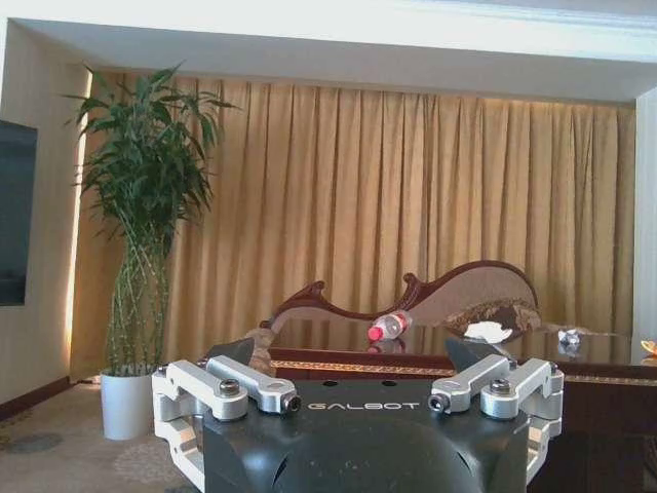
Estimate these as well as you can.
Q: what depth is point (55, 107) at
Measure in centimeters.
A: Close to 266.1 cm.
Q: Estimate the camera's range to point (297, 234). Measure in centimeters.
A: Close to 301.5 cm.
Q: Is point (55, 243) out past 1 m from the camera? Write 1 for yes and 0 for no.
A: 1
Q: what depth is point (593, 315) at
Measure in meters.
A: 3.083 m or so.
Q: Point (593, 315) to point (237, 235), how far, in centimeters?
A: Best guess: 278.4 cm.
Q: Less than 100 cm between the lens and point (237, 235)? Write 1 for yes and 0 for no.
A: 0
